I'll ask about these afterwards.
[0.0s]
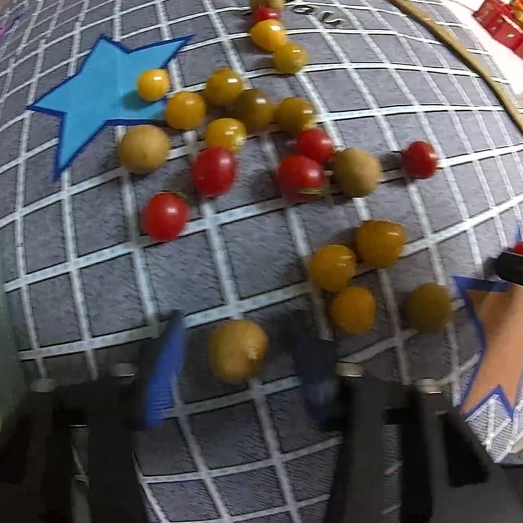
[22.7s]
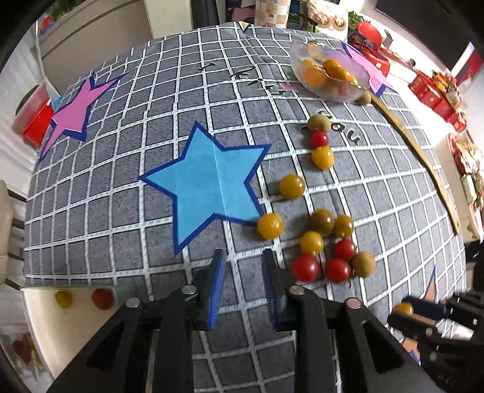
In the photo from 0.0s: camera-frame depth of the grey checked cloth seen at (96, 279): 12.9 cm.
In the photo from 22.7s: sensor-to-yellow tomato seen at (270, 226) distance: 14.5 cm.
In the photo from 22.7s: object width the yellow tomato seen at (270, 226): 2.3 cm.
